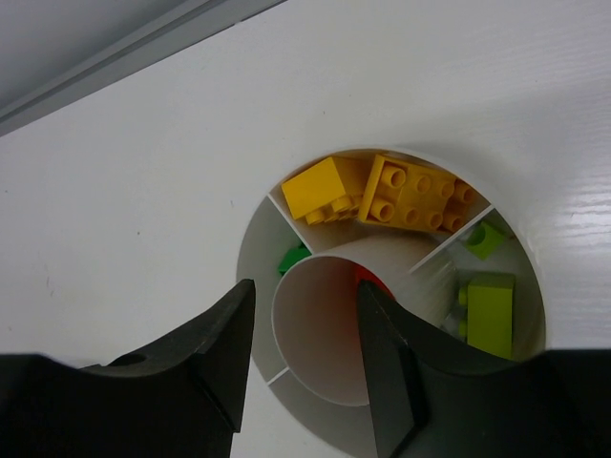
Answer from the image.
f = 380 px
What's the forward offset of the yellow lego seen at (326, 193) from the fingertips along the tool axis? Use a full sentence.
The forward offset of the yellow lego seen at (326, 193) from the gripper's fingertips along the gripper's pointing direction is 4.7 centimeters.
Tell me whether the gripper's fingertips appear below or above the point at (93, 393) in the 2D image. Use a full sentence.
In the 2D image, the gripper's fingertips are above the point at (93, 393).
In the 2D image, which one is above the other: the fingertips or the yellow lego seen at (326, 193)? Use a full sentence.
In the 2D image, the yellow lego seen at (326, 193) is above the fingertips.
